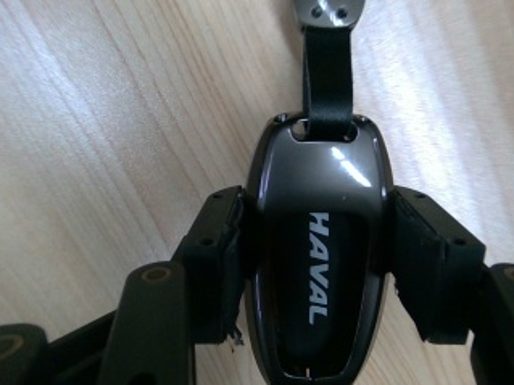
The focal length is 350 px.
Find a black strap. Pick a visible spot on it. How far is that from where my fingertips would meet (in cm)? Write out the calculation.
Where the fingertips would meet: pixel (312, 213), depth ≈ 11.2 cm
Black strap: pixel (329, 99), depth ≈ 7.5 cm
Ahead = object depth - fingertip depth = 7.5 - 11.2 = -3.7 cm
Right of the fingertips ≈ 0.1 cm
Down from the fingertips ≈ -2.7 cm
Straight-line distance = sqrt(ahead^2 + right^2 + down^2) = sqrt((-3.7)^2 + 0.1^2 + (-2.7)^2) = 4.6 cm
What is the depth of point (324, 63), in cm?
7.4
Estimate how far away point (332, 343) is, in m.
0.090
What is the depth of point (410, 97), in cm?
10.7
